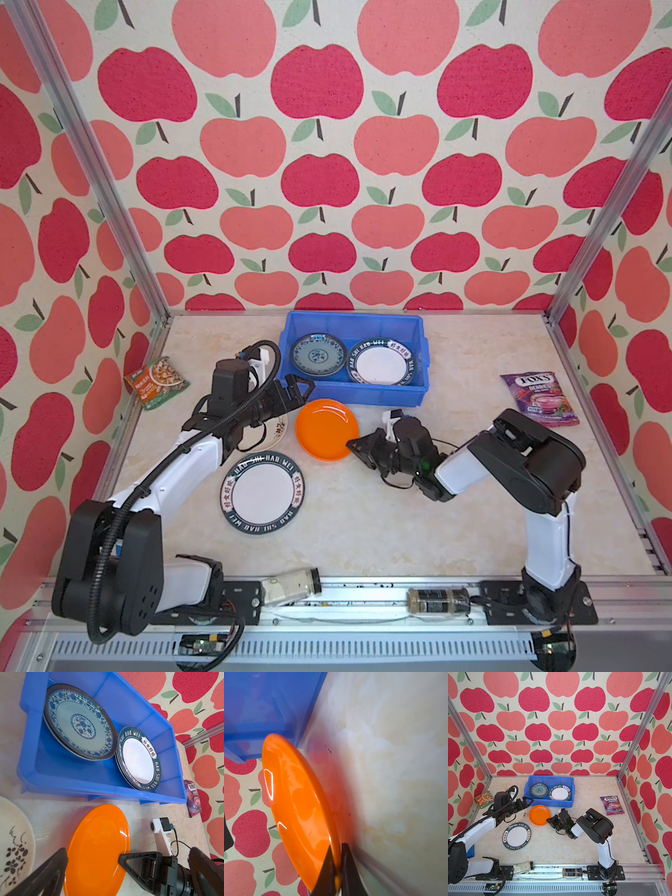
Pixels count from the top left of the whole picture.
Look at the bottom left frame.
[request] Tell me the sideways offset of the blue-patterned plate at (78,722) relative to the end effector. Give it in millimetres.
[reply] Left by 97 mm
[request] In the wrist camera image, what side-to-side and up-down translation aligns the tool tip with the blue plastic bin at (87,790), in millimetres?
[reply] Left by 47 mm / up by 12 mm
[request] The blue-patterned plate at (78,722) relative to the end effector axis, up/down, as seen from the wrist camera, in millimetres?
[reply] Up by 75 mm
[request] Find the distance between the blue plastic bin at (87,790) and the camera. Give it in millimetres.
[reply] Roughly 150 mm
